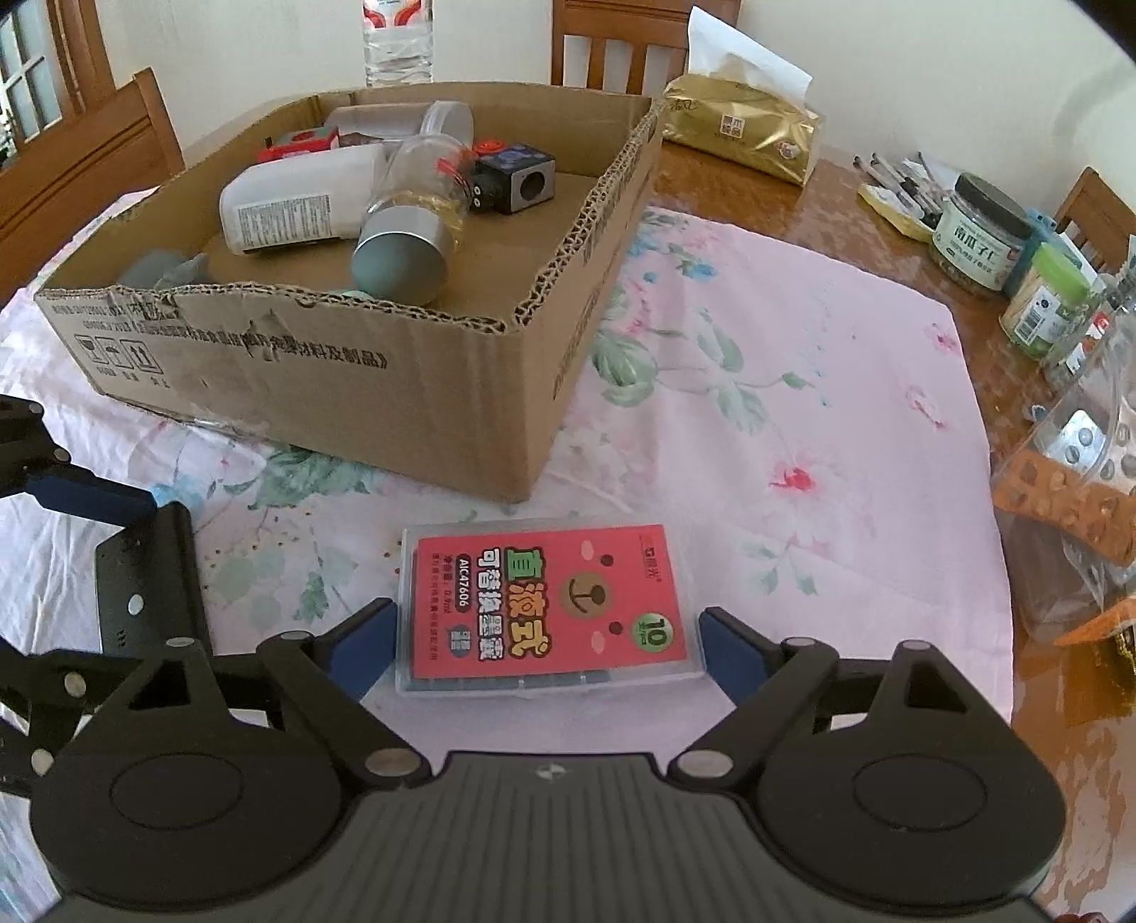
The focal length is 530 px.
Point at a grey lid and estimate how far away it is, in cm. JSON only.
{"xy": [404, 248], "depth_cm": 17.7}
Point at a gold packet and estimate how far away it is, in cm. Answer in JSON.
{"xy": [743, 123], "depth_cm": 32.2}
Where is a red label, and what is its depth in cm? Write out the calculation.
Position in the image: (515, 603)
Edges: (413, 609), (676, 595)
Size in pixels = sqrt((676 - 413)**2 + (609 - 595)**2) = 263 px
True size ~ 7.0 cm
Distance from the camera = focal length * true size / size in pixels = 530 * 7.0 / 263 = 14.1 cm
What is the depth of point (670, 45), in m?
0.773
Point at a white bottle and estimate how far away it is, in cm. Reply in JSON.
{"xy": [309, 197], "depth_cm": 20.7}
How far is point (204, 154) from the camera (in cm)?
41.5
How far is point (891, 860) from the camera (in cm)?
3.4
